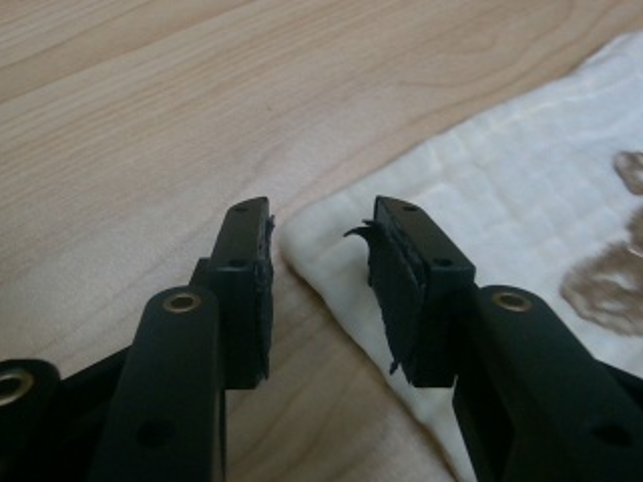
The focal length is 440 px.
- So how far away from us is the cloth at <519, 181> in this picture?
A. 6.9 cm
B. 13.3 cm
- B. 13.3 cm
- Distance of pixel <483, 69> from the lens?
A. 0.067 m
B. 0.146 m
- B. 0.146 m
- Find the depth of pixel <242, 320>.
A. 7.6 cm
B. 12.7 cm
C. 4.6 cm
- A. 7.6 cm
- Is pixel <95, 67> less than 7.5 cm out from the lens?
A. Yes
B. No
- B. No
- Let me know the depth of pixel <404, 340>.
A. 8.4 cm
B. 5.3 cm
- A. 8.4 cm
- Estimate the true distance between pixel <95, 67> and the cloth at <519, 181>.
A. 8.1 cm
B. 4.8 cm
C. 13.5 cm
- C. 13.5 cm
